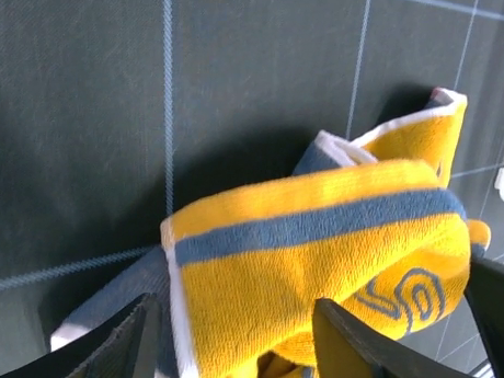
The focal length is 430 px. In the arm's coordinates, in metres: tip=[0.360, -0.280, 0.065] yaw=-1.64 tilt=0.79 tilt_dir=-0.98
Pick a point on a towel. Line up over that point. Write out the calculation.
Towel: pixel (365, 231)
Spot straight below the gripper: (228, 299)
Gap right in the picture ≈ 0.050 m
Gap up in the picture ≈ 0.019 m
Picture right, in the arm's axes = (cos(yaw), sin(yaw)) = (cos(-1.64), sin(-1.64)) = (-0.069, -0.998)
Picture up, in the arm's axes = (-sin(yaw), cos(yaw)) = (0.998, -0.069)
Move = gap right × picture right + gap up × picture up = 0.050 × (-0.069, -0.998) + 0.019 × (0.998, -0.069) = (0.016, -0.051) m
Goal = tip + move = (0.360, -0.280) + (0.016, -0.051) = (0.376, -0.331) m
Distance to move = √(0.016² + (-0.051)²) = 0.053 m
Already lined up (within 0.02 m)? 0.053 ≥ 0.02, so no
